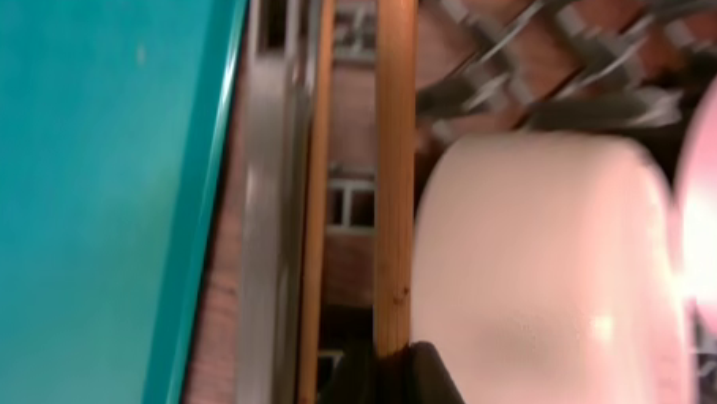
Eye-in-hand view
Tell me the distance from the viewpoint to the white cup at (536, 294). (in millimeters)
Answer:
about 116 millimeters
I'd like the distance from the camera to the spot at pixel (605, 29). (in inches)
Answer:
about 8.7 inches
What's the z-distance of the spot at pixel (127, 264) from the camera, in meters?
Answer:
about 0.219 meters
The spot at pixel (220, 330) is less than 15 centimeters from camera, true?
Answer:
no
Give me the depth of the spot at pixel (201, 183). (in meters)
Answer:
about 0.215 meters
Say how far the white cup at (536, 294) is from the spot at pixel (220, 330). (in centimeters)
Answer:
about 15.2 centimeters
